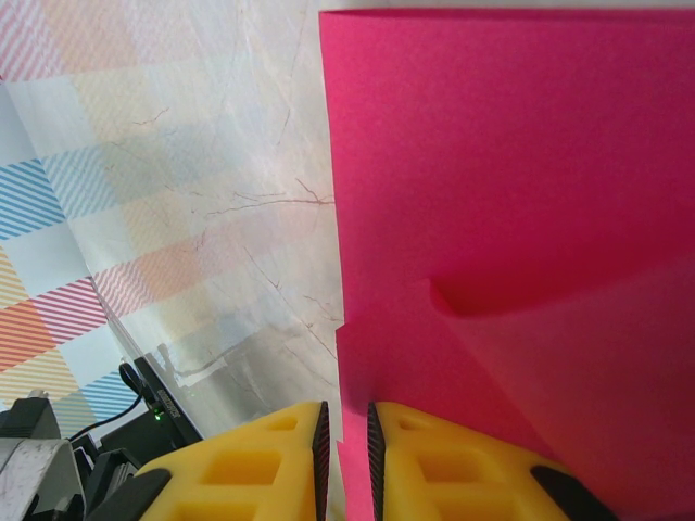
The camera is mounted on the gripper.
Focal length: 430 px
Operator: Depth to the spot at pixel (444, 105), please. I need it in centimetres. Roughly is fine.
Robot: 5 cm
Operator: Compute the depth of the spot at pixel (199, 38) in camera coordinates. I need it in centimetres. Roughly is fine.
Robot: 10 cm
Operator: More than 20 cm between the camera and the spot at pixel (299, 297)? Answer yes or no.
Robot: no
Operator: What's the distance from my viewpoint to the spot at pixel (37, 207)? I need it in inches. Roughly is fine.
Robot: 21 in
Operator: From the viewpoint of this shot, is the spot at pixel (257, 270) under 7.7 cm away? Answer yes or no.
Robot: no
